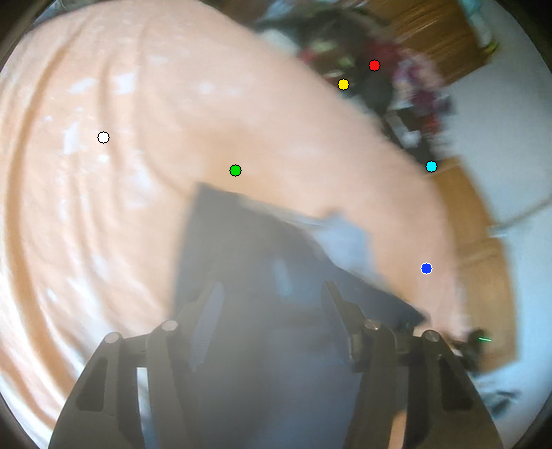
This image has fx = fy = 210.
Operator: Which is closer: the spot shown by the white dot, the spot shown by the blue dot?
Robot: The spot shown by the white dot
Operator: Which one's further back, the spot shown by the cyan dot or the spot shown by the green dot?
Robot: The spot shown by the cyan dot
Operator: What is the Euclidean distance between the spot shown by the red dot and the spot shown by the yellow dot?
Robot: 27.7 centimeters
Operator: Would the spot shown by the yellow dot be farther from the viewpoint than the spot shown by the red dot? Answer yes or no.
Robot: Yes
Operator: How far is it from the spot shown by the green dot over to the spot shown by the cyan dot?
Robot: 144.5 centimeters
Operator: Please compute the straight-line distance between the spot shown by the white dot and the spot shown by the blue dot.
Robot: 89.8 centimeters
